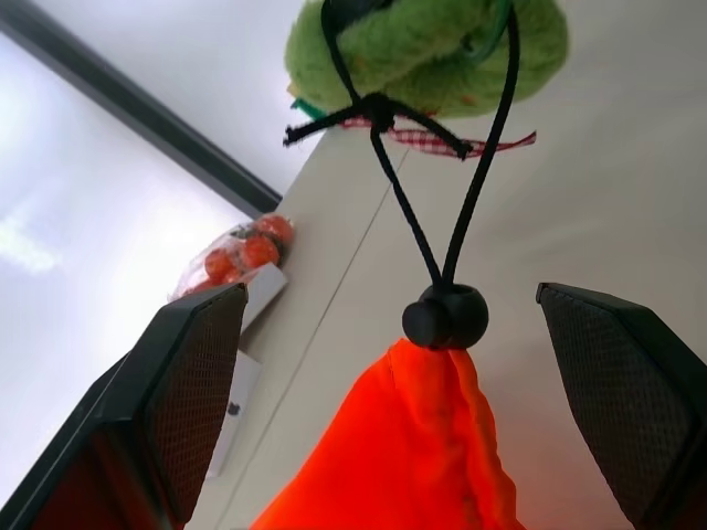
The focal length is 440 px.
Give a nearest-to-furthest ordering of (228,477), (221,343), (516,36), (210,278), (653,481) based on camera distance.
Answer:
(653,481), (221,343), (516,36), (228,477), (210,278)

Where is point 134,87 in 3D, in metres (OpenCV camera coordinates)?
(-0.443, -0.362, 0.878)

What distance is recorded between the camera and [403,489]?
0.11 m

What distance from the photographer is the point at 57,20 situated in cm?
81.9

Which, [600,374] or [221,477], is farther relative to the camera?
[221,477]

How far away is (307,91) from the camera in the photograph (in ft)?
0.41

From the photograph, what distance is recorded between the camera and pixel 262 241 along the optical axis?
48.1 centimetres

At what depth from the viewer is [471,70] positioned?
0.397 feet

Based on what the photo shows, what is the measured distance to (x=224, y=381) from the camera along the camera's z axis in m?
0.09

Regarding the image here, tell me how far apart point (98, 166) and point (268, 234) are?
55.5 centimetres

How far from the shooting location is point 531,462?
5.04 inches

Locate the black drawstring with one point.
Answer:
(467, 213)

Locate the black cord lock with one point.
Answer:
[443,316]

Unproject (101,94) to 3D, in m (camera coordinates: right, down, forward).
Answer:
(-0.484, -0.331, 0.831)

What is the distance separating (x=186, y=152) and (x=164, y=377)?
3.085ft

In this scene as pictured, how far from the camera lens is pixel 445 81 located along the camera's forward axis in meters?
0.12

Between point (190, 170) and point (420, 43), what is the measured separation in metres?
0.92

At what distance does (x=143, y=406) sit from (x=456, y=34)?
0.351ft

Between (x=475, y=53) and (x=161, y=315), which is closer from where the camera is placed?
(x=161, y=315)
